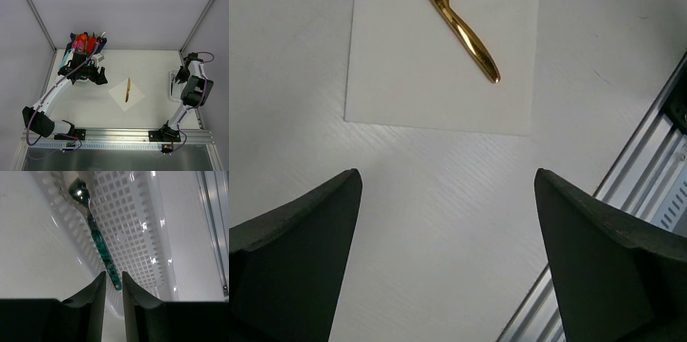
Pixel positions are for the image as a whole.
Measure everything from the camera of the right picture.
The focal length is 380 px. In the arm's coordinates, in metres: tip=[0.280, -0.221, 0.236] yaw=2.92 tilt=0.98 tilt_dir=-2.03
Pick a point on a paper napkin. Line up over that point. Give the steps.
Paper napkin: at (401, 63)
Spot straight below the gripper: (373, 165)
Error right in the picture ≈ 0.024 m
Error up in the picture ≈ 0.101 m
Picture right, in the arm's axes = (cos(yaw), sin(yaw)) = (cos(2.92), sin(2.92)) = (-0.976, 0.220)
Picture up, in the arm's axes = (-sin(yaw), cos(yaw)) = (-0.220, -0.976)
Move = error right × picture right + error up × picture up = 0.024 × (-0.976, 0.220) + 0.101 × (-0.220, -0.976) = (-0.046, -0.093) m
Goal = tip + move = (0.280, -0.221) + (-0.046, -0.093) = (0.234, -0.314) m
Distance to move = √((-0.046)² + (-0.093)²) = 0.104 m
Lined up already (within 0.02 m)? 0.104 ≥ 0.02, so no
